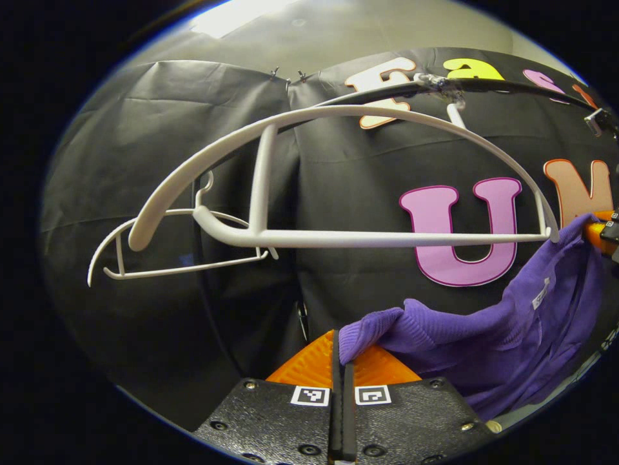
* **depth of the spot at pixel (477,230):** 344 mm
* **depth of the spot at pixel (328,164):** 579 mm
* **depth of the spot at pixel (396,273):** 454 mm
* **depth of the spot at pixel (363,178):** 524 mm
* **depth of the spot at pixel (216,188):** 449 mm
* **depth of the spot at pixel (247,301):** 466 mm
